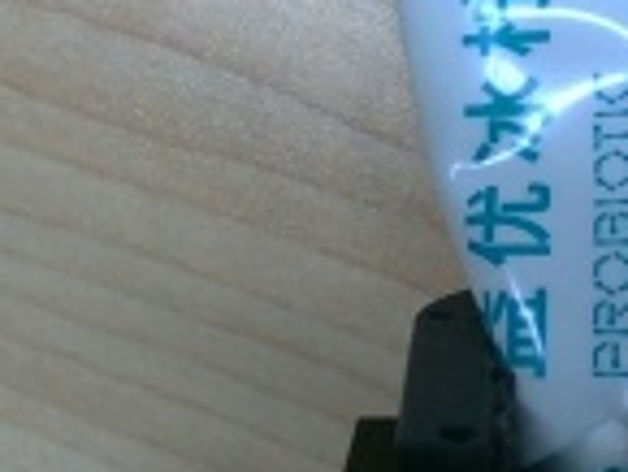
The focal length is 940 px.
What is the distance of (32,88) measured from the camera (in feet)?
0.40

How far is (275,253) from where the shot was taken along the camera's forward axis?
0.12 metres

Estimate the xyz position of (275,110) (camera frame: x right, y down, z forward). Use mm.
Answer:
(-4, -15, 117)

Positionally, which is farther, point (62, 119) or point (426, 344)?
point (62, 119)

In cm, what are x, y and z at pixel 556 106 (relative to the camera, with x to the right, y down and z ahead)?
(2.1, -1.1, 7.9)

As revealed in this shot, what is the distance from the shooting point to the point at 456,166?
8.3cm

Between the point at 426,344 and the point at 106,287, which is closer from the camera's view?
the point at 426,344

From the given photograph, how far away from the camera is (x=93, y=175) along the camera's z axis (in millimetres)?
122

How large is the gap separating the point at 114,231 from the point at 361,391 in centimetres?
3.6

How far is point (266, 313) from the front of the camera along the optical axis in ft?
0.39

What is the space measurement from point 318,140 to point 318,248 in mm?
13

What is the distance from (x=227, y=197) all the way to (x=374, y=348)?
0.084ft

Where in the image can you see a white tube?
(591,67)

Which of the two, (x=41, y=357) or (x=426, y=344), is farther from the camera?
(x=41, y=357)

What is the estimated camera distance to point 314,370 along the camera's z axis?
11.7 centimetres

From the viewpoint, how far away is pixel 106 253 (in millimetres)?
122

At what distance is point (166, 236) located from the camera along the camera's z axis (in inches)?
4.74
